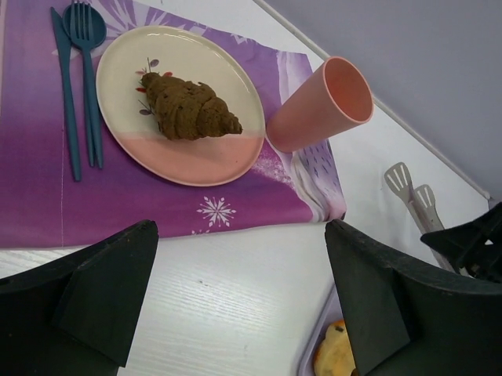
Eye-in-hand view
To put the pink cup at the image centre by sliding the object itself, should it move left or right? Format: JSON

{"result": "left"}

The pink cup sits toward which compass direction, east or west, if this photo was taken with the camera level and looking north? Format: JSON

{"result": "east"}

